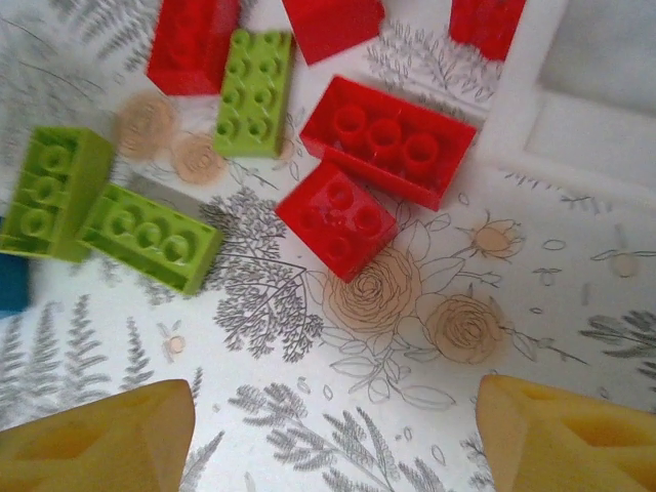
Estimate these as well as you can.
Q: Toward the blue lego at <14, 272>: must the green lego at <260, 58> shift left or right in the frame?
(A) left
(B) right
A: (A) left
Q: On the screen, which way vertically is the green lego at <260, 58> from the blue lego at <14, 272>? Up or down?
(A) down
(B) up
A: (B) up
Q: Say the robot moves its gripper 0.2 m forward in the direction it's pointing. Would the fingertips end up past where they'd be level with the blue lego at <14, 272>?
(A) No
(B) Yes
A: (B) Yes
